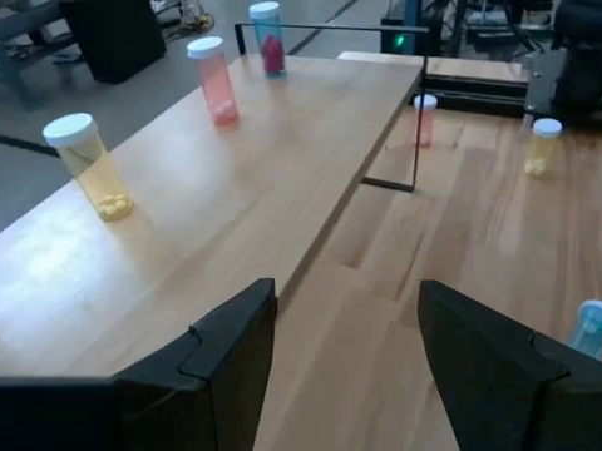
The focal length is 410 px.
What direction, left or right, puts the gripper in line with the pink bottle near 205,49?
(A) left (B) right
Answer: A
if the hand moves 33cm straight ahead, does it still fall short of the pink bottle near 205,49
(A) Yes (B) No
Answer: B
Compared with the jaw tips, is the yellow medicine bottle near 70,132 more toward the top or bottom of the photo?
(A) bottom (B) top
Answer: B
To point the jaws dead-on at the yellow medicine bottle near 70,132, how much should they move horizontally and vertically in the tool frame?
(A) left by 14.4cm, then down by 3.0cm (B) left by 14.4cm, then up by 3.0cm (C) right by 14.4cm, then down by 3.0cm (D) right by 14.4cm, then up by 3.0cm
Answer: B
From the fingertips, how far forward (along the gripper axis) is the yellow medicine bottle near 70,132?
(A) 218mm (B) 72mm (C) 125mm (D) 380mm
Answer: C
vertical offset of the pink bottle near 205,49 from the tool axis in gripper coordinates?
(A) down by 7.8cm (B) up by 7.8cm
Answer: B
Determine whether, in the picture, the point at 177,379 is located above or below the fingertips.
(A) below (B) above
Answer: A
